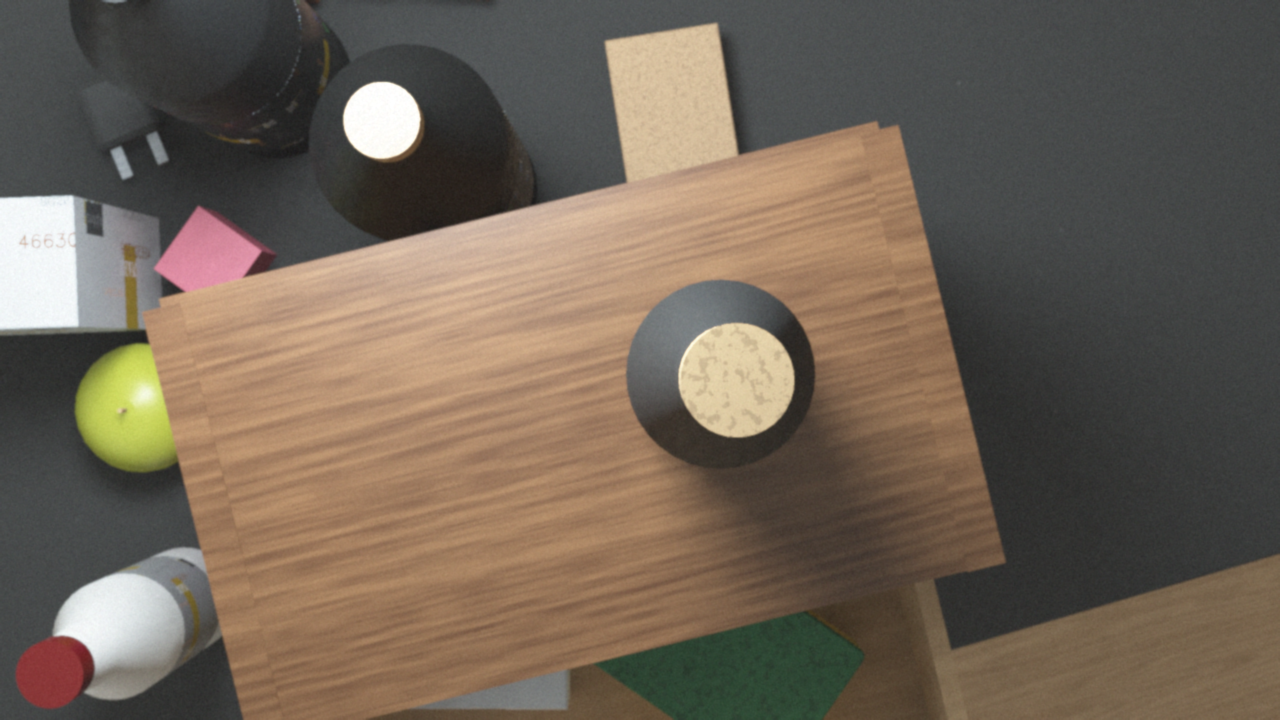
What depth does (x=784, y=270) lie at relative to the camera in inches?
27.17

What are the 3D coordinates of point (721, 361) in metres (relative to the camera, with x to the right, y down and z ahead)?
(0.021, 0.000, 0.459)

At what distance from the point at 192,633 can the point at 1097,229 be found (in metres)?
0.55

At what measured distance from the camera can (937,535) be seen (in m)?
0.69

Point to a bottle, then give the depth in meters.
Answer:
(124, 632), 0.838 meters

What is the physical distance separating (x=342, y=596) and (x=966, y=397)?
0.45 m

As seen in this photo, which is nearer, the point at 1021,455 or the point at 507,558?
the point at 507,558

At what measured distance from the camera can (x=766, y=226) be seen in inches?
27.16

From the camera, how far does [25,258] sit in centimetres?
85.4

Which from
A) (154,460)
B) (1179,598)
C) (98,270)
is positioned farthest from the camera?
(1179,598)

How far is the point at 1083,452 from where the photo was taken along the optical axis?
3.310 feet

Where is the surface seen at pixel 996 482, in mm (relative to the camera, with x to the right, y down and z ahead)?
(206, 71, 1009)

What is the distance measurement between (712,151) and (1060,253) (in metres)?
0.21

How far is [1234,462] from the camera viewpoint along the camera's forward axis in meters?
1.01

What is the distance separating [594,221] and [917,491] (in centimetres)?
16.7

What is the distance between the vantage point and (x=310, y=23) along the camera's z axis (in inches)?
34.81

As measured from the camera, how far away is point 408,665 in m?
0.69

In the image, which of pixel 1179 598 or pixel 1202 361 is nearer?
pixel 1202 361
